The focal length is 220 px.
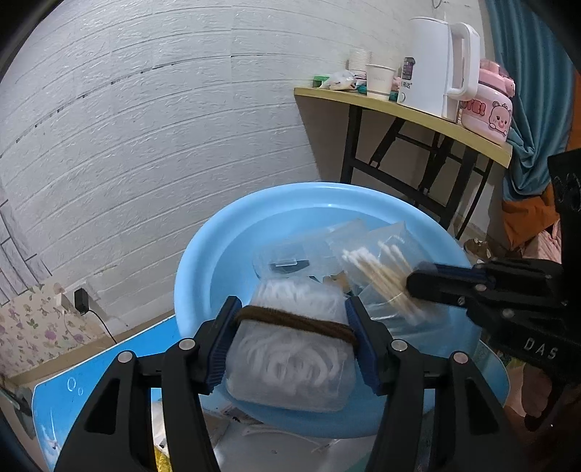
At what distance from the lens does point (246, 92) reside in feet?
1.591

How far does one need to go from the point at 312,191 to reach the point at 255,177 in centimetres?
45.0

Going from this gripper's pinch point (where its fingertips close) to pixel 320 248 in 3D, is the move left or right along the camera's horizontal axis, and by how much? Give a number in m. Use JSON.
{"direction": "right", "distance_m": 0.022}

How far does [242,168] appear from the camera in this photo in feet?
2.047

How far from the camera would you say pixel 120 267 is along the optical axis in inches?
20.95

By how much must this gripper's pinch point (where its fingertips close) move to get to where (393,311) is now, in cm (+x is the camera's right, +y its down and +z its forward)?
(7.2, 1.4, 1.0)

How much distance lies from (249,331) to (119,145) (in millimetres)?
547

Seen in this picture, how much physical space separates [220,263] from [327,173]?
0.733 m

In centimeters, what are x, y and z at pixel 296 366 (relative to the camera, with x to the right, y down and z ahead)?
(0.2, 4.9, 7.8)

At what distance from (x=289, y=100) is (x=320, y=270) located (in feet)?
1.984

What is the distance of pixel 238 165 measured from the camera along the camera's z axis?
24.02 inches

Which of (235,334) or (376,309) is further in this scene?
(376,309)

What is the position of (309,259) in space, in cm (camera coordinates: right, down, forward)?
(1.4, 1.3, 16.8)

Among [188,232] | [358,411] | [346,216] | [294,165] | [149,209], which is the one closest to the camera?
[358,411]

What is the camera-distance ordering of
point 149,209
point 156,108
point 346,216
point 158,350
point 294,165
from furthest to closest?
point 294,165 > point 149,209 > point 156,108 > point 346,216 > point 158,350

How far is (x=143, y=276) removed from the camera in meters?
0.600

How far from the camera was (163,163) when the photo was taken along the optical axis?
472mm

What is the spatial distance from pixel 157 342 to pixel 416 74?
1.900 feet

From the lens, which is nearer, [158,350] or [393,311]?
[393,311]

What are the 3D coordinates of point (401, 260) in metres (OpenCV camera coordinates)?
(0.075, 0.013, 0.140)

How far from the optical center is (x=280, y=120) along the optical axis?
0.595m

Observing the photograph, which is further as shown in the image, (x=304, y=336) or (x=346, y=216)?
(x=346, y=216)

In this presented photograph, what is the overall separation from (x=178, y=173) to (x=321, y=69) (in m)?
0.541

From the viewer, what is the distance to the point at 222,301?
0.182 m

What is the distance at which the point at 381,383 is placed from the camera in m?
0.060

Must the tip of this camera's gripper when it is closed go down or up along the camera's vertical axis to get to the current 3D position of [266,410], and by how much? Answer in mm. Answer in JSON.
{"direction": "down", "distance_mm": 45}

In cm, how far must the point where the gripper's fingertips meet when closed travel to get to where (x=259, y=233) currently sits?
12.8
